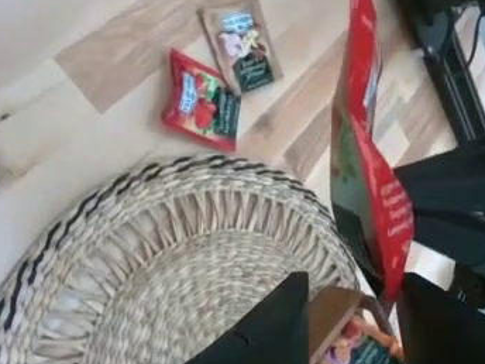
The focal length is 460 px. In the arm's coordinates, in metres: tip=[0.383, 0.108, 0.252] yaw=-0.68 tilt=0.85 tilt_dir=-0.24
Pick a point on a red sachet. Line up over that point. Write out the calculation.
Red sachet: at (361, 164)
Going straight down, the gripper lands at: (35, 227)
Error right in the image ~ -0.009 m (as if seen from straight overhead; perspective puts the point's pixel right of the landing spot)
Error up in the image ~ 0.029 m
Image right, in the arm's axes = (cos(yaw), sin(yaw)) = (cos(-0.68), sin(-0.68)) = (0.778, -0.629)
Image up, in the arm's axes = (-sin(yaw), cos(yaw)) = (0.629, 0.778)
Move = error right * image right + error up * image up = -0.009 * (0.778, -0.629) + 0.029 * (0.629, 0.778) = (0.011, 0.028) m
Goal = tip + move = (0.383, 0.108) + (0.011, 0.028) = (0.394, 0.136) m
Length of the move = sqrt(0.011**2 + 0.028**2) = 0.030 m
Lined up before moving (within 0.02 m)? 0.030 >= 0.02, so no
